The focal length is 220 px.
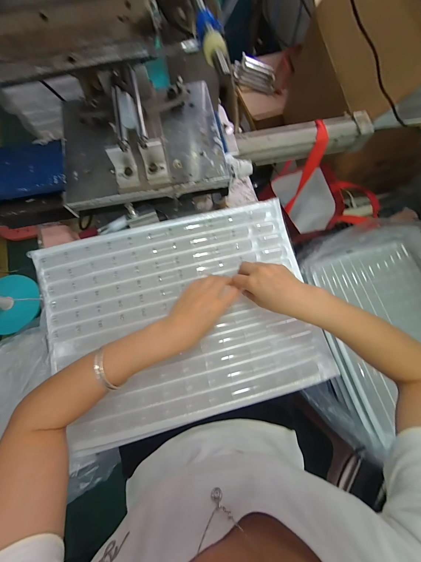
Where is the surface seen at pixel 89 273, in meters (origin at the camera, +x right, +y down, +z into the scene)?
(-0.216, -0.014, 0.398)

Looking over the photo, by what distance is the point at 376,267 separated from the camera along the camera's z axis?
0.612 m

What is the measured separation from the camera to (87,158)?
0.349 m

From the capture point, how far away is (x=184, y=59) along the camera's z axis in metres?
0.447

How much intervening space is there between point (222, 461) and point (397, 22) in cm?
91.3

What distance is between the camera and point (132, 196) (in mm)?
345

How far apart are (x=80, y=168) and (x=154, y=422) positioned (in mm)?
413

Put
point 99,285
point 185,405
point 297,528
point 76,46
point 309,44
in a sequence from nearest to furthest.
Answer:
point 297,528 → point 76,46 → point 185,405 → point 99,285 → point 309,44

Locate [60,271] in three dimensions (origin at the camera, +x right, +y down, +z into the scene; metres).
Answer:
(-0.264, -0.016, 0.394)

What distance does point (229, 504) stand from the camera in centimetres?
18.9

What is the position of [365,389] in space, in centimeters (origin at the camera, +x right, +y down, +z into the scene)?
(37.6, 26.3, 54.1)

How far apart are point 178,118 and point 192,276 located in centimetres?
26.6

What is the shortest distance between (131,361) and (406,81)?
2.583 feet

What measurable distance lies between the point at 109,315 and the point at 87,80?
42.3 cm

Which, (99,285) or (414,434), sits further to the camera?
(99,285)

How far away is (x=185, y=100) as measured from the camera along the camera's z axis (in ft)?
1.252

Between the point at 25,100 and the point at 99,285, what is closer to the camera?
the point at 99,285

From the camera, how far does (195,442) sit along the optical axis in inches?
14.40

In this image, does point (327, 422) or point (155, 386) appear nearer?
point (155, 386)

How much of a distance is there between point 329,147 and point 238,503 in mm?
566

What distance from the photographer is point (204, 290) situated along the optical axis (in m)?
0.310

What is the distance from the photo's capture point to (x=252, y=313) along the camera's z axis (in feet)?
1.269

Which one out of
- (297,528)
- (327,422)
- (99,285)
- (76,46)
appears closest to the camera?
(297,528)
